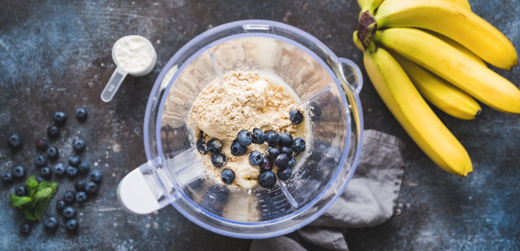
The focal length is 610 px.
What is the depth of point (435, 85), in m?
0.72
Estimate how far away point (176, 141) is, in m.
0.67
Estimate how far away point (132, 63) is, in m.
0.74
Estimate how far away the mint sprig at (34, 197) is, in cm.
75.5
